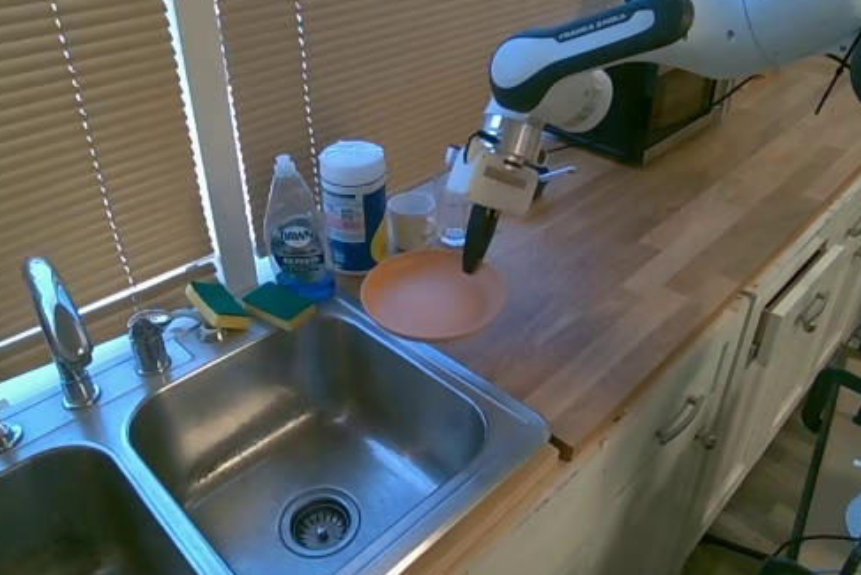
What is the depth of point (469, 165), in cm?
94.7
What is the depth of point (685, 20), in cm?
75.3
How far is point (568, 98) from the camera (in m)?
0.890
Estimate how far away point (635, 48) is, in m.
0.778
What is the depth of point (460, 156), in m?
0.957
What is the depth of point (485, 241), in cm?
103.8
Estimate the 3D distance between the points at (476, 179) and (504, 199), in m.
0.095
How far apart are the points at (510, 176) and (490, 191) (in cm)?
5.6
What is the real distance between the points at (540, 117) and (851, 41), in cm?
34.3
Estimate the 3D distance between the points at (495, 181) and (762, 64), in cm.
36.9
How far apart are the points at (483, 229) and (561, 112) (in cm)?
21.0
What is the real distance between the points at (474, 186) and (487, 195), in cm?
4.0
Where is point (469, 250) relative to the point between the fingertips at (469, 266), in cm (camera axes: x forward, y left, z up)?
-1.1, 0.1, 2.4
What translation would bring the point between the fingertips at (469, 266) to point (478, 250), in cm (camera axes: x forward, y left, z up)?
-1.5, -1.2, 2.4
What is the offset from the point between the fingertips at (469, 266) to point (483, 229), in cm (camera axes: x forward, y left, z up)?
-2.0, -1.9, 5.4
